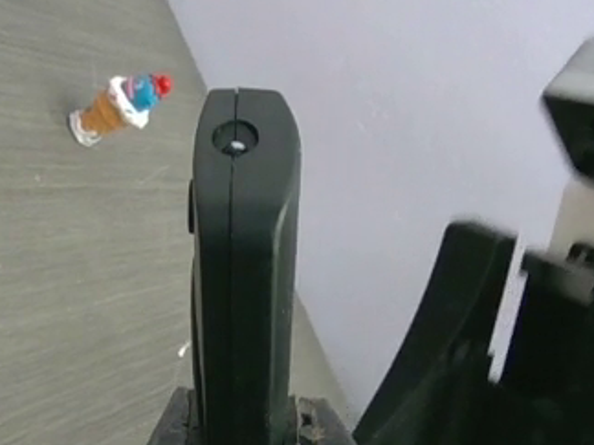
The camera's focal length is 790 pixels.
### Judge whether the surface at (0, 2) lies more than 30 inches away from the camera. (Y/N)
N.

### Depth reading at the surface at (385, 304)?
About 33.9 inches.

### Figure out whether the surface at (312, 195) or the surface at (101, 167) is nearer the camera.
The surface at (101, 167).

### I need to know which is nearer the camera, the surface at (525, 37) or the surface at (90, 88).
The surface at (90, 88).

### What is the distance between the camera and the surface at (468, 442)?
About 10.0 inches.

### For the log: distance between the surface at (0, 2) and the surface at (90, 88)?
About 3.7 inches.

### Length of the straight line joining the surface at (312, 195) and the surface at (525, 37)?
About 10.6 inches.

